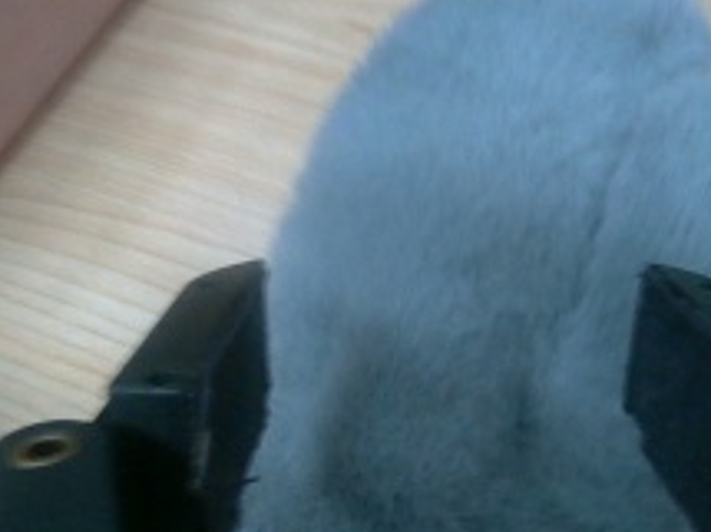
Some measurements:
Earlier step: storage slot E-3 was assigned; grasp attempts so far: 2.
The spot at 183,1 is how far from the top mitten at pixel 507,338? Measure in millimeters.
228 millimetres.
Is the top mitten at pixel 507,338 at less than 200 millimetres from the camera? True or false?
True.
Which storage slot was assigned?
Slot E-3
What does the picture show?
A fuzzy blue-grey item lies on a light wood-grain surface between two black gripper fingers, with a plain pinkish-brown object in one corner.
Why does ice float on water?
Ice floats because it is less dense than liquid water.
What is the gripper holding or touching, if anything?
Its fingers are on either side of a soft, fuzzy blue-grey item, but it's unclear whether they are gripping it.
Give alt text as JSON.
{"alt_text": "Blurry close-up of a fuzzy blue-grey item between black gripper fingers over a light wood-grain surface"}
